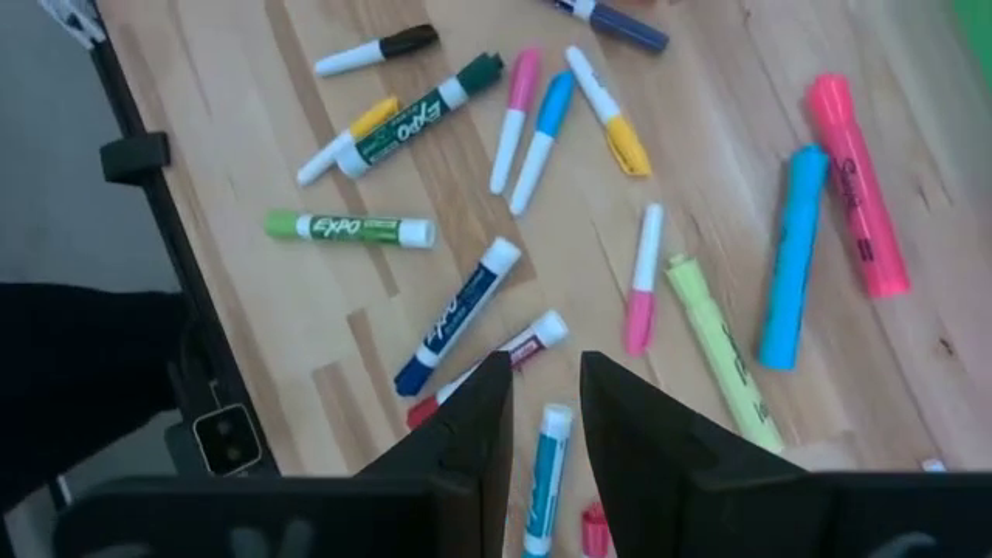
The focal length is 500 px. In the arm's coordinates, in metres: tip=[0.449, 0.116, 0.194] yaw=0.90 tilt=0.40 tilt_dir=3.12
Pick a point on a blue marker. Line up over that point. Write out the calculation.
Blue marker: pixel (811, 161)
Spot straight below the gripper: (598, 298)
Error right in the picture ≈ 0.110 m
Error up in the picture ≈ 0.076 m
Picture right, in the arm's axes = (cos(yaw), sin(yaw)) = (cos(0.90), sin(0.90)) = (0.622, 0.783)
Picture up, in the arm's axes = (-sin(yaw), cos(yaw)) = (-0.783, 0.622)
Move = error right · picture right + error up · picture up = 0.110 · (0.622, 0.783) + 0.076 · (-0.783, 0.622) = (0.009, 0.133) m
Target = tip + move = (0.449, 0.116) + (0.009, 0.133) = (0.458, 0.249) m
Distance to move = √(0.009² + 0.133²) = 0.133 m
Lined up already (within 0.02 m)? 0.133 ≥ 0.02, so no
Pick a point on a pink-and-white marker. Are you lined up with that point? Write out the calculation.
Pink-and-white marker: pixel (546, 332)
Spot straight below the gripper: (598, 298)
Error right in the picture ≈ -0.029 m
Error up in the picture ≈ -0.019 m
Picture right, in the arm's axes = (cos(yaw), sin(yaw)) = (cos(0.90), sin(0.90)) = (0.622, 0.783)
Picture up, in the arm's axes = (-sin(yaw), cos(yaw)) = (-0.783, 0.622)
Move = error right · picture right + error up · picture up = -0.029 · (0.622, 0.783) + (-0.019) · (-0.783, 0.622) = (-0.003, -0.035) m
Target = tip + move = (0.449, 0.116) + (-0.003, -0.035) = (0.446, 0.081) m
Distance to move = √((-0.003)² + (-0.035)²) = 0.035 m
Lined up (within 0.02 m)? 0.035 ≥ 0.02, so no
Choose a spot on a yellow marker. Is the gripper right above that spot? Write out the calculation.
Yellow marker: pixel (383, 110)
Spot straight below the gripper: (598, 298)
Error right in the picture ≈ -0.134 m
Error up in the picture ≈ 0.118 m
Picture right, in the arm's axes = (cos(yaw), sin(yaw)) = (cos(0.90), sin(0.90)) = (0.622, 0.783)
Picture up, in the arm's axes = (-sin(yaw), cos(yaw)) = (-0.783, 0.622)
Move = error right · picture right + error up · picture up = -0.134 · (0.622, 0.783) + 0.118 · (-0.783, 0.622) = (-0.176, -0.032) m
Target = tip + move = (0.449, 0.116) + (-0.176, -0.032) = (0.273, 0.084) m
Distance to move = √((-0.176)² + (-0.032)²) = 0.179 m
Lined up (within 0.02 m)? 0.179 ≥ 0.02, so no
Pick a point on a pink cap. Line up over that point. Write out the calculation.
Pink cap: pixel (524, 75)
Spot straight below the gripper: (598, 298)
Error right in the picture ≈ -0.044 m
Error up in the picture ≈ 0.133 m
Picture right, in the arm's axes = (cos(yaw), sin(yaw)) = (cos(0.90), sin(0.90)) = (0.622, 0.783)
Picture up, in the arm's axes = (-sin(yaw), cos(yaw)) = (-0.783, 0.622)
Move = error right · picture right + error up · picture up = -0.044 · (0.622, 0.783) + 0.133 · (-0.783, 0.622) = (-0.132, 0.048) m
Target = tip + move = (0.449, 0.116) + (-0.132, 0.048) = (0.317, 0.164) m
Distance to move = √((-0.132)² + 0.048²) = 0.140 m
Lined up already (within 0.02 m)? 0.140 ≥ 0.02, so no
